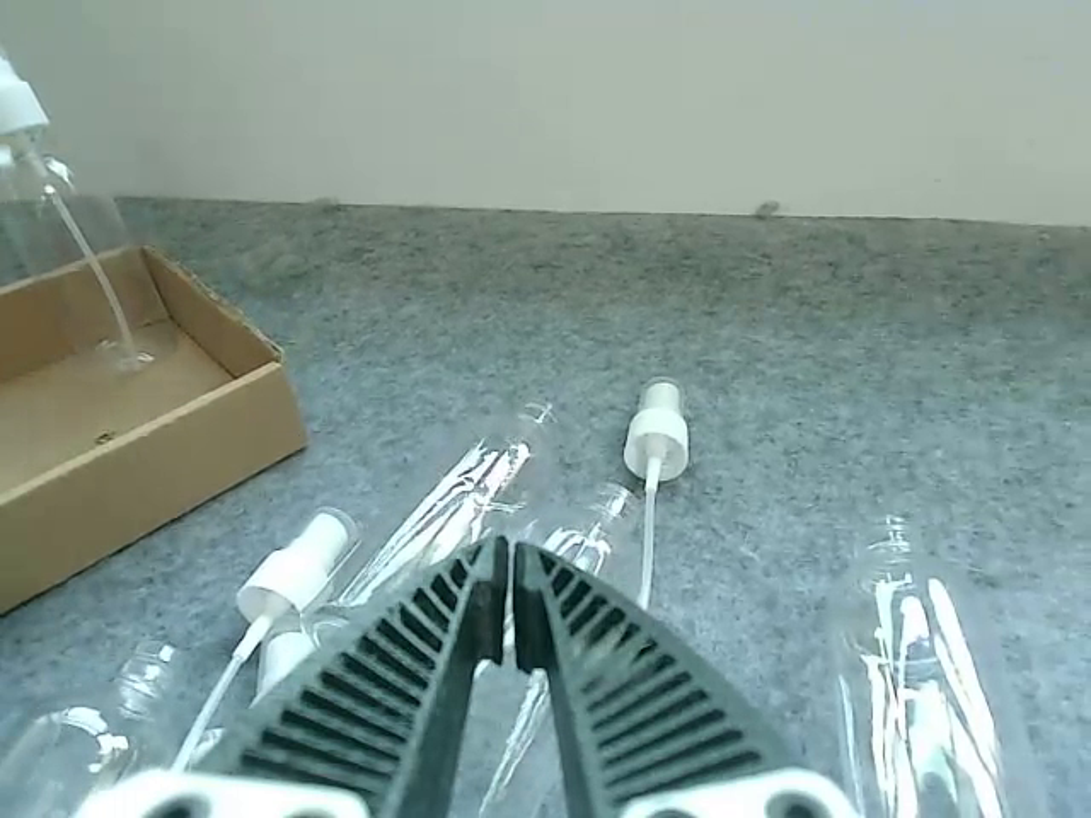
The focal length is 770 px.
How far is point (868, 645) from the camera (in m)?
0.224
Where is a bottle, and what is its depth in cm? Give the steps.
Location: (933, 737)
Edges: (838, 677), (1001, 663)
Span in pixels = √((1001 − 838)² + (677 − 663)²) = 164 px
Actual span ≈ 4.6 cm
Depth = focal length × actual span / span in pixels = 770 × 4.6 / 164 = 21.6 cm
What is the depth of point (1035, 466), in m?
0.275
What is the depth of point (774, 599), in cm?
23.9
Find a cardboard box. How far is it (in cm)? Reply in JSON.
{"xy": [108, 455], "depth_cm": 24.7}
